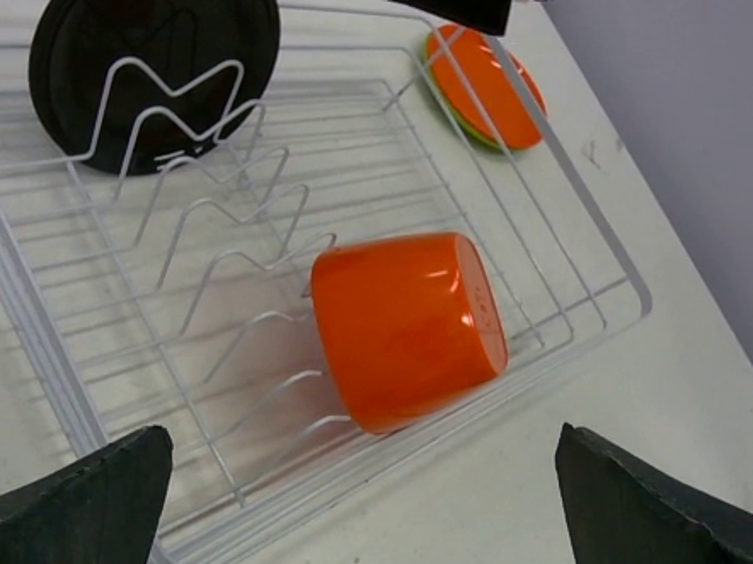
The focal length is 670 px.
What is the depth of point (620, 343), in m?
0.661
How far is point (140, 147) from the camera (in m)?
0.403
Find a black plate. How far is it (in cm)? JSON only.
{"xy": [186, 9], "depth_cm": 35.3}
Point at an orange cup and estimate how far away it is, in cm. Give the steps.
Location: (409, 324)
Edges: (386, 240), (433, 411)
Span in the image = √((433 - 386)² + (411 - 240)²) = 177 px
True span ≈ 9.4 cm
Depth = focal length · true span / span in the image = 670 · 9.4 / 177 = 35.6 cm
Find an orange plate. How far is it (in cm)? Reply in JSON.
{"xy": [474, 55], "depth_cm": 69.0}
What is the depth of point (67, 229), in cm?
38.3
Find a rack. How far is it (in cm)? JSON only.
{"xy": [152, 290], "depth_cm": 39.7}
